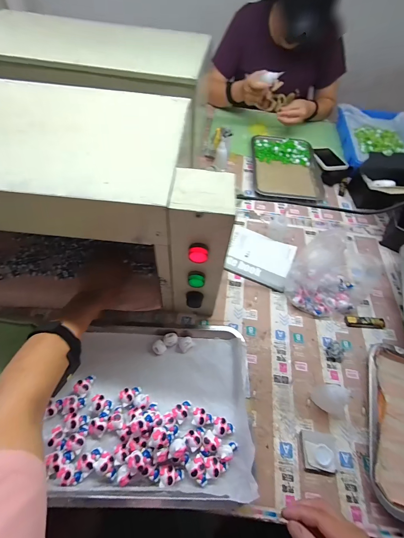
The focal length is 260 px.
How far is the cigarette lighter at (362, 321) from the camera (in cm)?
54.6
